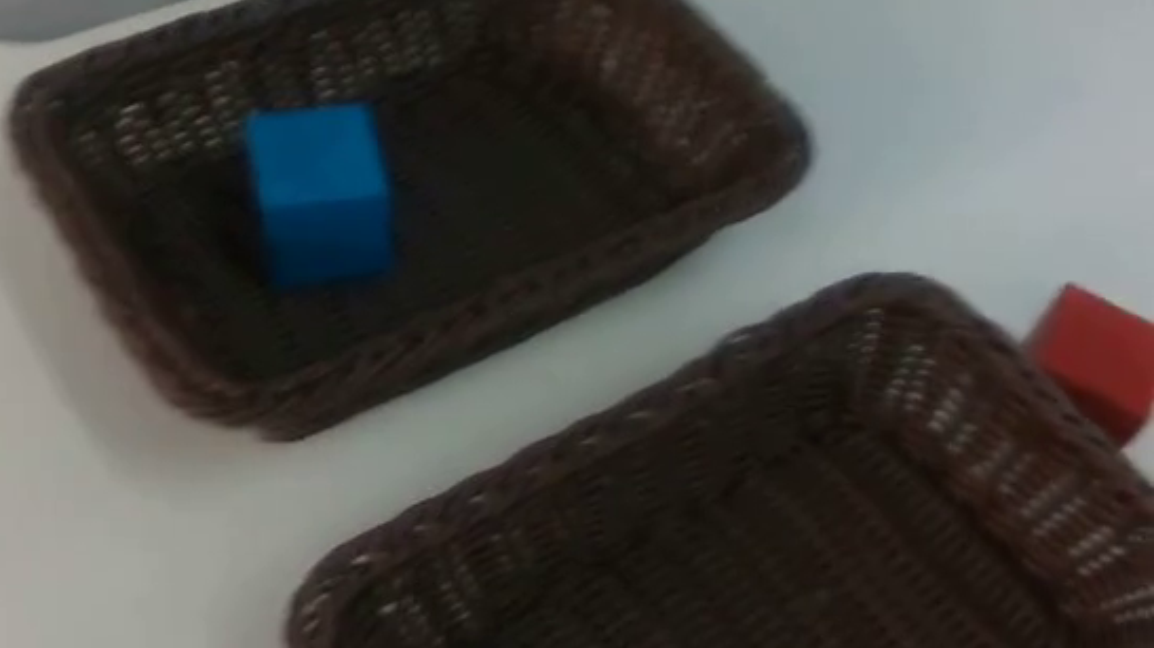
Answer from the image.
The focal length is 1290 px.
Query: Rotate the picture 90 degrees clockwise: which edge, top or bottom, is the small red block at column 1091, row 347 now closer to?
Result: Bottom
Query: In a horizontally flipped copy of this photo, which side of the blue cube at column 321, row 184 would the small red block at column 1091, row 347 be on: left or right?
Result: Left
